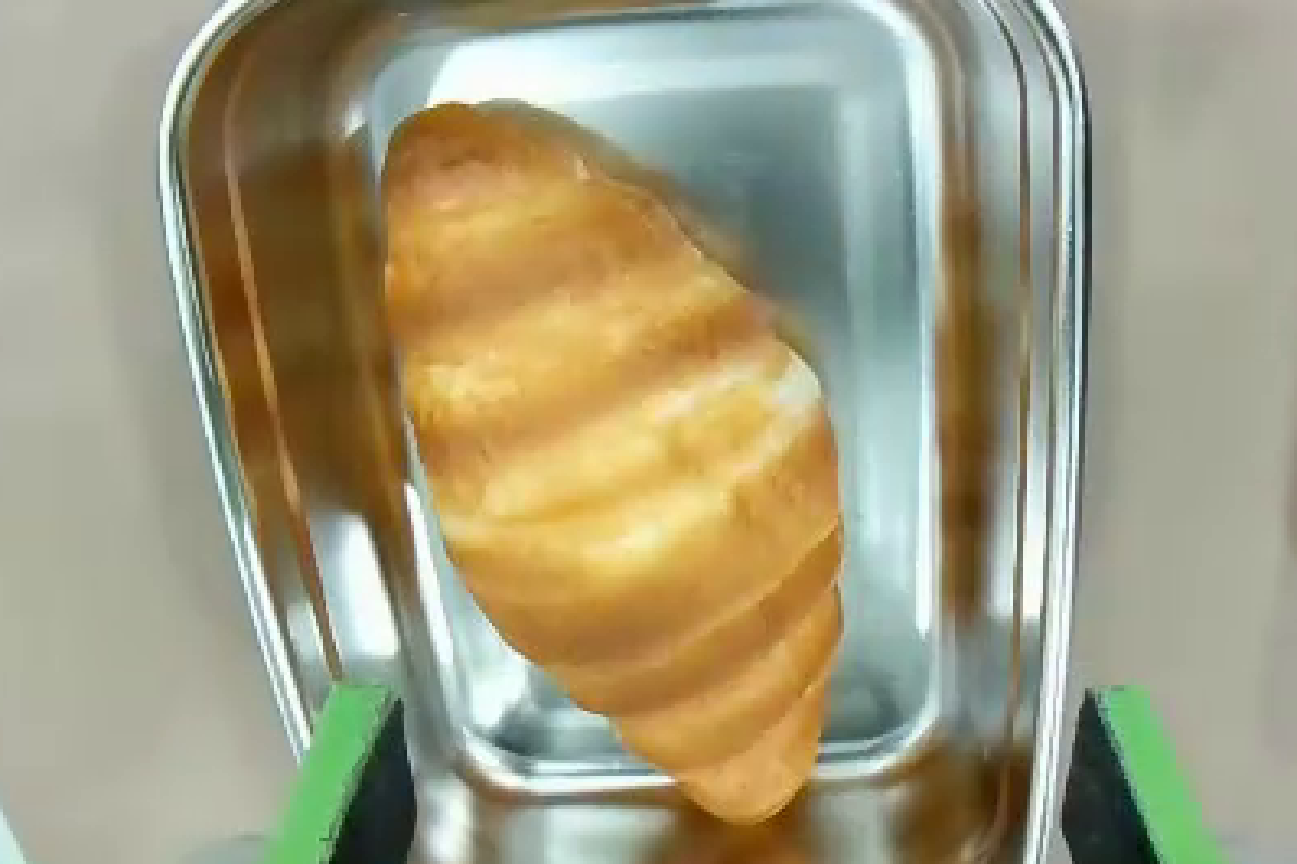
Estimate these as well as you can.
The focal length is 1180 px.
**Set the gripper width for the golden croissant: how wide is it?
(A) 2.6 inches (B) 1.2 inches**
A

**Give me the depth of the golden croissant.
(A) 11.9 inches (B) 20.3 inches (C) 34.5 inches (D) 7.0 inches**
D

